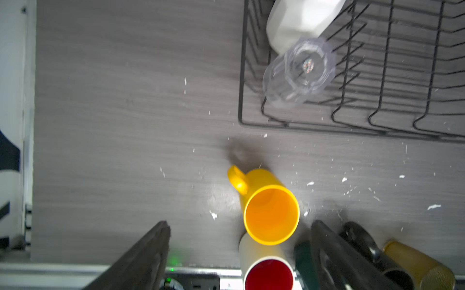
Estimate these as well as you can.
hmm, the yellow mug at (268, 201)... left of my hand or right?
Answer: right
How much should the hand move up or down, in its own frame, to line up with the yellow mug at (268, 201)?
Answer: down: 143 mm
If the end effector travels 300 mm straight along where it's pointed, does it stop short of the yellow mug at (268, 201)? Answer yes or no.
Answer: no
